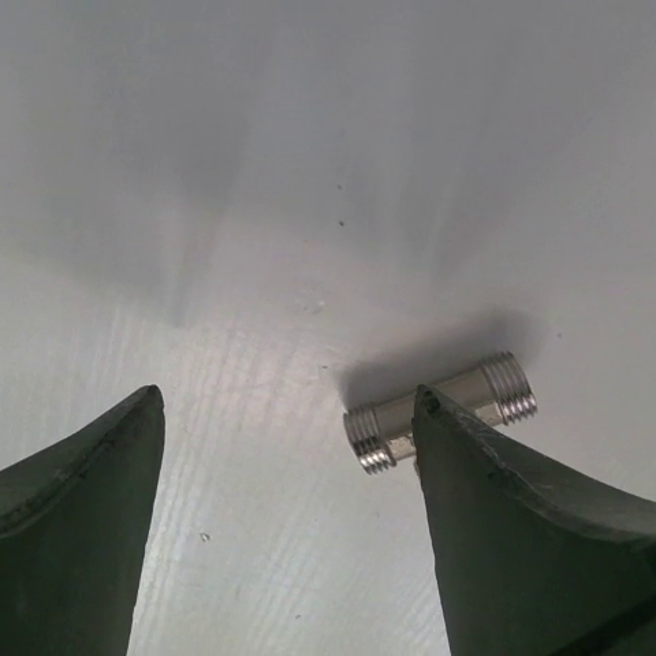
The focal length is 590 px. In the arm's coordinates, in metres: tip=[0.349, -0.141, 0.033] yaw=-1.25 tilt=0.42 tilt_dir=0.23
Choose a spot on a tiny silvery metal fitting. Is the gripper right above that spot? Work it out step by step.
Tiny silvery metal fitting: at (489, 388)
Spot straight below the gripper: (285, 356)
Offset right in the image ≈ 0.058 m
Offset up in the image ≈ -0.009 m
Image right, in the arm's axes = (cos(yaw), sin(yaw)) = (cos(-1.25), sin(-1.25)) = (0.315, -0.949)
Image up, in the arm's axes = (-sin(yaw), cos(yaw)) = (0.949, 0.315)
Move = offset right × image right + offset up × image up = 0.058 × (0.315, -0.949) + (-0.009) × (0.949, 0.315) = (0.010, -0.058) m
New position = tip + move = (0.349, -0.141) + (0.010, -0.058) = (0.359, -0.199) m
Length of the move = √(0.010² + (-0.058)²) = 0.059 m
Lined up (within 0.02 m)? 0.059 ≥ 0.02, so no
